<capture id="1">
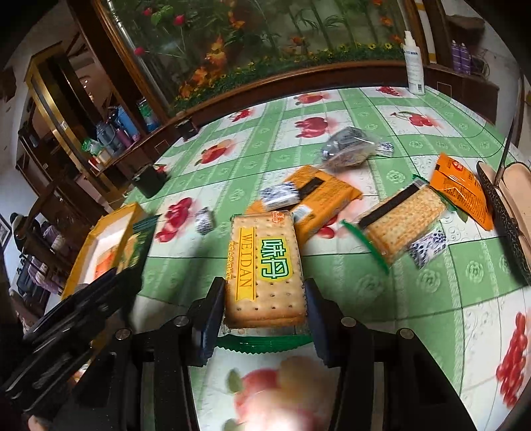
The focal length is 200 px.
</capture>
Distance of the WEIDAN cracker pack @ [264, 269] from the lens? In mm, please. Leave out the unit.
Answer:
121
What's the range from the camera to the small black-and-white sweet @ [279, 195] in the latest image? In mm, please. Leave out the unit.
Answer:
186
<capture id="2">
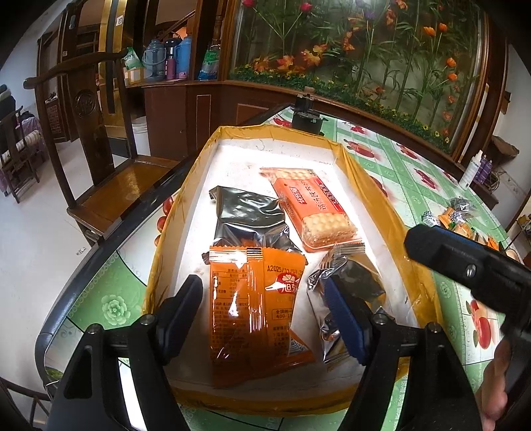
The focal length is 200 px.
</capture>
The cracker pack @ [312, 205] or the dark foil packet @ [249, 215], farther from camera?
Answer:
cracker pack
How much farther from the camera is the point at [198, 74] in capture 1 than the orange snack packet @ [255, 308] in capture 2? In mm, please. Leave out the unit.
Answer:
861
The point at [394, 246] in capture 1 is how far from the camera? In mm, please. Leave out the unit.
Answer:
131
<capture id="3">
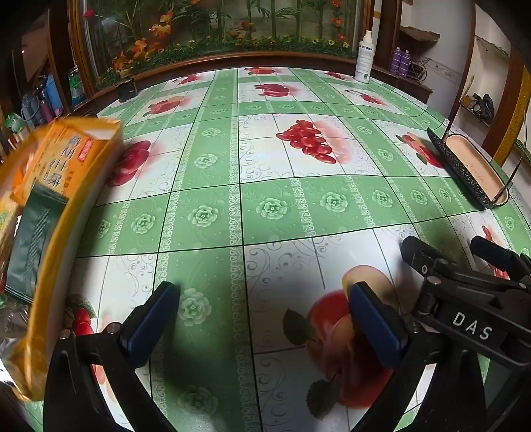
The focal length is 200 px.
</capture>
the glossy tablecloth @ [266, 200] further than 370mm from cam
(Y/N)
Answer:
N
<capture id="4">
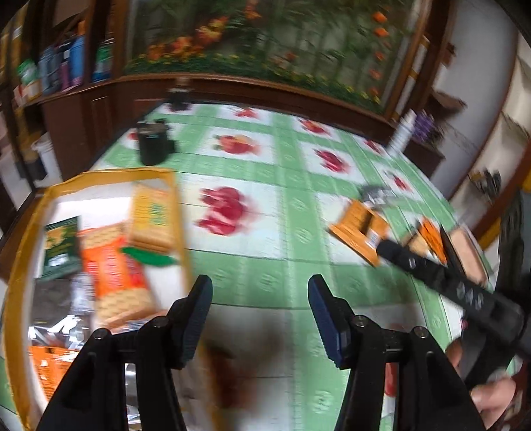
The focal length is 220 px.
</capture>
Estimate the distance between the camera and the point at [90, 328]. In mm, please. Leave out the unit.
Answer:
113
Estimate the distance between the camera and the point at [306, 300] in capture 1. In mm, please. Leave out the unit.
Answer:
107
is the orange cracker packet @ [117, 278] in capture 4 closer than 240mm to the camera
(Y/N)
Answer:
Y
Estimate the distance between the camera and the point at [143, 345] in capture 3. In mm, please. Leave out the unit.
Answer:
64
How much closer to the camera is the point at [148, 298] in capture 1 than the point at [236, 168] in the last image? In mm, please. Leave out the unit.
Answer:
133
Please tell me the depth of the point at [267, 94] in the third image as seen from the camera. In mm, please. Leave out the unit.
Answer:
308
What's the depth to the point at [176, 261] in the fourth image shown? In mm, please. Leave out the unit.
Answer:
196
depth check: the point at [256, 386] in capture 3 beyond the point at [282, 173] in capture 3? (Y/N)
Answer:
N
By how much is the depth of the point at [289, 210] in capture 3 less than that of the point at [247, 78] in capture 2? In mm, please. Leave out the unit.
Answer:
979
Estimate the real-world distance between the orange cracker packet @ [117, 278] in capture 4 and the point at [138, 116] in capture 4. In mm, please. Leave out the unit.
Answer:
1340
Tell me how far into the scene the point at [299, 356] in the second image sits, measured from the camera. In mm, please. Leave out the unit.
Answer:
106
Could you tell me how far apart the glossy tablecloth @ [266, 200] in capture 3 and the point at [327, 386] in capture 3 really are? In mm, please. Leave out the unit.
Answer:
134
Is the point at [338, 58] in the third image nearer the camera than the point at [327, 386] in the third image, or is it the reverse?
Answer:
point at [327, 386] in the third image
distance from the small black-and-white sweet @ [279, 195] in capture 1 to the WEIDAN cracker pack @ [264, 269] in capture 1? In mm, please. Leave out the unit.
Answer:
86
